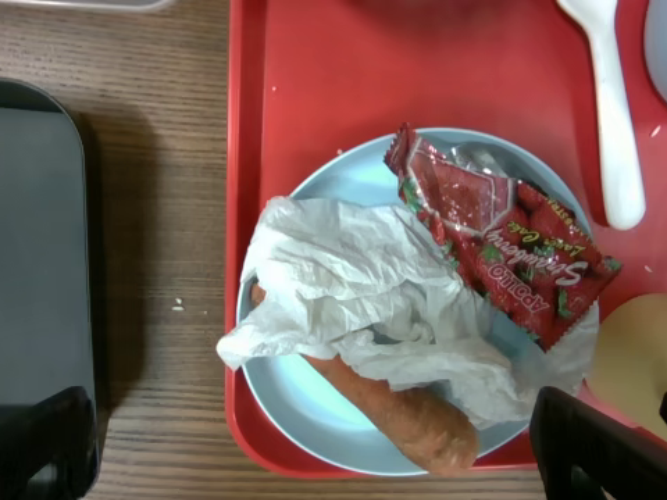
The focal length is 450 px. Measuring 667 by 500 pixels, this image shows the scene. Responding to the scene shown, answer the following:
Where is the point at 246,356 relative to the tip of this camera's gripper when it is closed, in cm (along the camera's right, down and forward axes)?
(-3.3, 1.3, 10.1)

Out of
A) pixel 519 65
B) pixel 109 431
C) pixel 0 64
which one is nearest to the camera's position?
pixel 0 64

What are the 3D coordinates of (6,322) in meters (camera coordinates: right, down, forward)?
(-0.160, 0.036, 0.212)

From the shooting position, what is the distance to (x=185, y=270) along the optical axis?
0.222 meters

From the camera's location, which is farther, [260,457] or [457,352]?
[260,457]

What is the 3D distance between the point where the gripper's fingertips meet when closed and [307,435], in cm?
15.6

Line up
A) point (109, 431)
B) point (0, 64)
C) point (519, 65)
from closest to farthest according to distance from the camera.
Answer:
1. point (0, 64)
2. point (519, 65)
3. point (109, 431)

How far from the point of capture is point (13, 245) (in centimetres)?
20.4

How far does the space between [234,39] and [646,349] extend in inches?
10.01

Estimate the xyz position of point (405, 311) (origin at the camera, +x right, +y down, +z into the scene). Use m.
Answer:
(0.032, 0.028, 0.207)

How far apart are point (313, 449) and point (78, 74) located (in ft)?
0.696

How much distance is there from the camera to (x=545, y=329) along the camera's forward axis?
22.7cm

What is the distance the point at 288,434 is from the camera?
0.752ft

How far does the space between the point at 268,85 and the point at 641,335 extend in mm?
233

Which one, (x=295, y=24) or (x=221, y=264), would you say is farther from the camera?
(x=221, y=264)

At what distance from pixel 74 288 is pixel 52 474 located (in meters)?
0.154

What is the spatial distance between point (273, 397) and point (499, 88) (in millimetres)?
190

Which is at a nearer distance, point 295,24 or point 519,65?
point 295,24

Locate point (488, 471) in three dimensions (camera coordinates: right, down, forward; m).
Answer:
(0.099, 0.141, 0.289)

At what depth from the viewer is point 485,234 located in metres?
0.220

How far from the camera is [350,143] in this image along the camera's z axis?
0.216 m

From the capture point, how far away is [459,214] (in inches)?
8.40

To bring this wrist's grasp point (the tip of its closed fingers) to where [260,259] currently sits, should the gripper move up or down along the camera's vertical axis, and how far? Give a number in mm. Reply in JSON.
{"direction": "up", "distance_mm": 30}

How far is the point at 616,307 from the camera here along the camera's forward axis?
266 millimetres

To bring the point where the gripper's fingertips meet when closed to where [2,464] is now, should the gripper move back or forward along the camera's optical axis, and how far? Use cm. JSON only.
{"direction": "back", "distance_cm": 2.9}

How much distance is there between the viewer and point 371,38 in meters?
0.205
